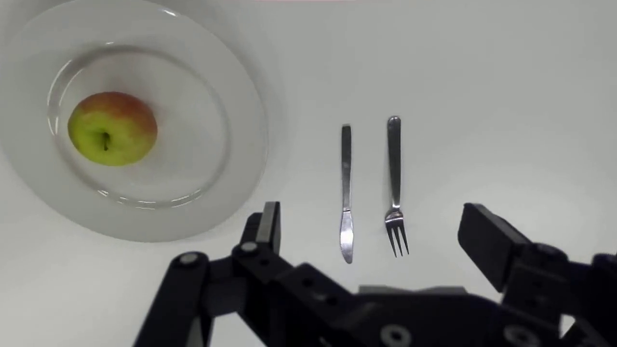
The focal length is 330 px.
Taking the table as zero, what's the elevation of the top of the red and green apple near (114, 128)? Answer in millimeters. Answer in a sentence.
It reaches 70 millimeters.
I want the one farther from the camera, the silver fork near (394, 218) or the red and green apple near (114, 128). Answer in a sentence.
The more distant is the silver fork.
